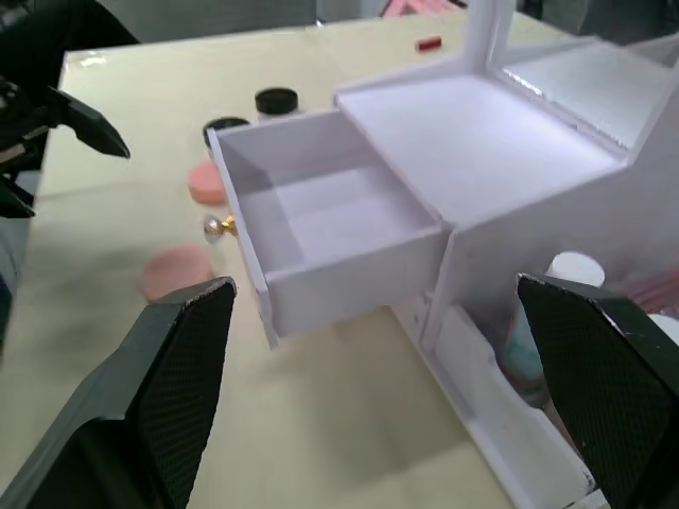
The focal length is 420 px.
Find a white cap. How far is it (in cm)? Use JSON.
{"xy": [571, 265], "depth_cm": 18.8}
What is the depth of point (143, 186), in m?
0.41
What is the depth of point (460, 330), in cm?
22.1
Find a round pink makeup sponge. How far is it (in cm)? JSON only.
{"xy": [183, 265], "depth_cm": 32.0}
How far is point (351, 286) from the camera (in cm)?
20.6
